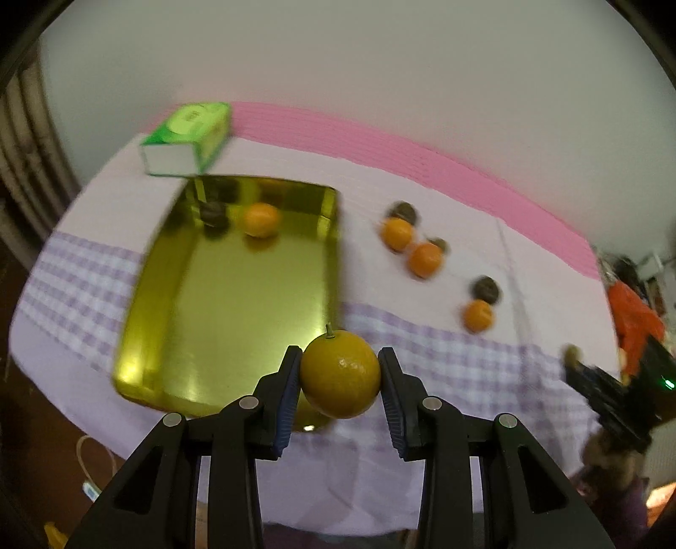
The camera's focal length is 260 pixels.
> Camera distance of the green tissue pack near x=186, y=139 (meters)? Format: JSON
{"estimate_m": 0.248}
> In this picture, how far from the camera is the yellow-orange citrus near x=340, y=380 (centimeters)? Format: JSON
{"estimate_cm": 9.2}
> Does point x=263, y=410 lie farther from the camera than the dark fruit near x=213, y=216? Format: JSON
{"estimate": false}
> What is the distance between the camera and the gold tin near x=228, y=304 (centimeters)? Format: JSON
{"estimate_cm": 22.9}
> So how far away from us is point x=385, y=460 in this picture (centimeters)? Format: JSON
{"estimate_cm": 18.7}
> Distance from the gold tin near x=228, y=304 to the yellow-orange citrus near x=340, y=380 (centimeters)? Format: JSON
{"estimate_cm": 17.3}
